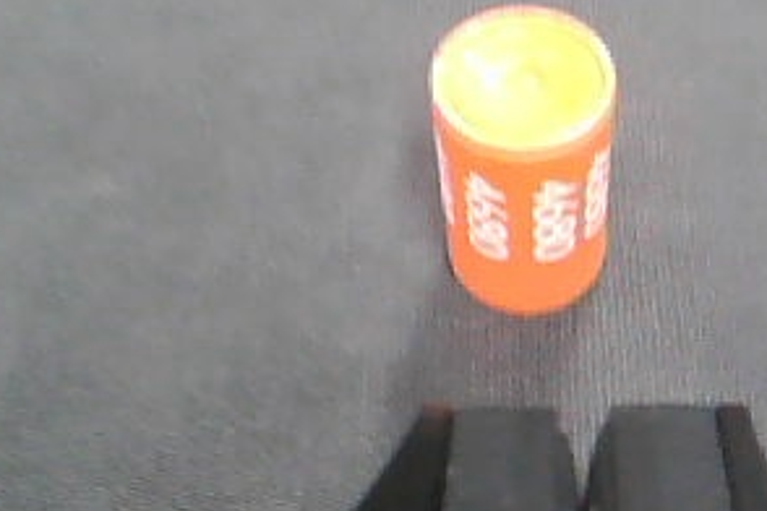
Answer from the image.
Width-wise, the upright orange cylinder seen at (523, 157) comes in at 4 centimetres.
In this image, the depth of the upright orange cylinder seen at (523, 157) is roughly 30 centimetres.
